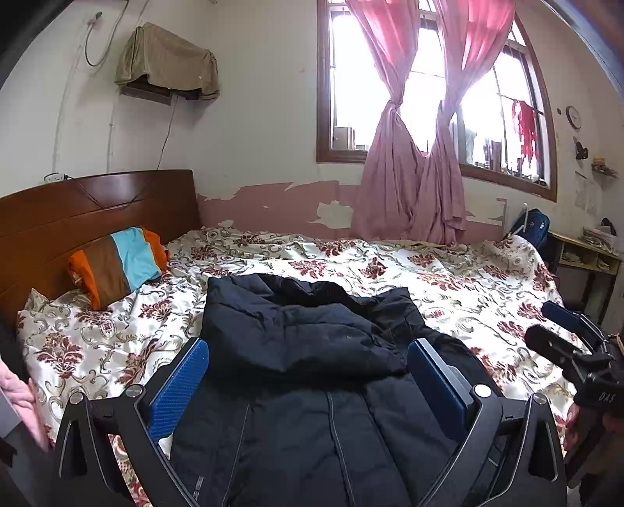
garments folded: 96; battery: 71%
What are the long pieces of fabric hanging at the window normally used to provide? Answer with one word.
Privacy
delta depth pixel (x=194, y=288) vs pixel (x=284, y=475)? No need to be exact. Say it as you would aloud.
sixty-one centimetres
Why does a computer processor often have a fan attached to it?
The fan carries away heat so the processor doesn't overheat.
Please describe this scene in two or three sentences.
A dark padded jacket is spread out on a bed with a floral cover, with black gripper parts reaching in from the edges. Behind the bed is a bright window with pink curtains, and the paint on the wall below it is peeling. A striped pillow rests near the wooden headboard, and a blue bag and a small table are on the right.
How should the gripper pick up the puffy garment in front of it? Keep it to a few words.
Pinch the fabric and lift slowly.
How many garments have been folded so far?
So far, 96 garments have been folded.
